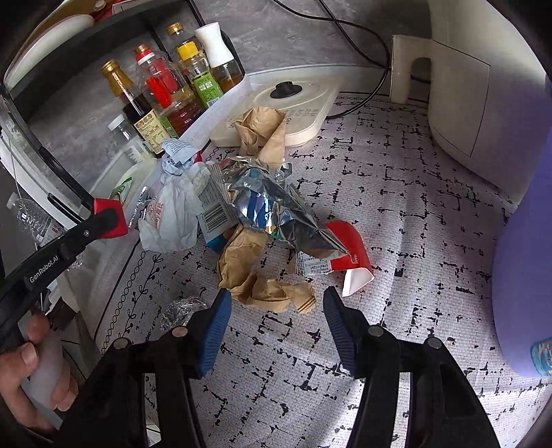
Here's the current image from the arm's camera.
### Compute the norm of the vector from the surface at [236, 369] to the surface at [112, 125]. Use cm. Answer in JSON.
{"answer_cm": 46.8}

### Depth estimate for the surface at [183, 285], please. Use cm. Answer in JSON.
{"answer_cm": 19.4}

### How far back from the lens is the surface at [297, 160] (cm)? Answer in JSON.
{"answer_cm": 24.0}

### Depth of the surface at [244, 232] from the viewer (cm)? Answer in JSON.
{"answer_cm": 15.3}

